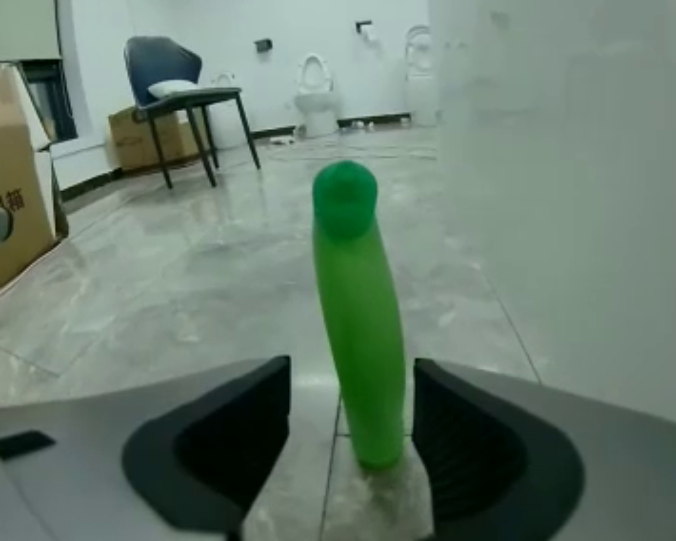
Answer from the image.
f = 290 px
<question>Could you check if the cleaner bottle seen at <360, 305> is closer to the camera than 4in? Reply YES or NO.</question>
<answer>NO</answer>
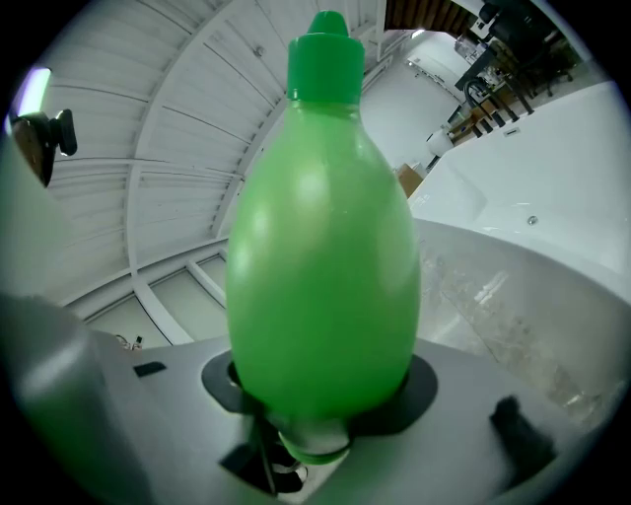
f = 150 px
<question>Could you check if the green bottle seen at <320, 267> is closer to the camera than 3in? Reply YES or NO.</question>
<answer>YES</answer>
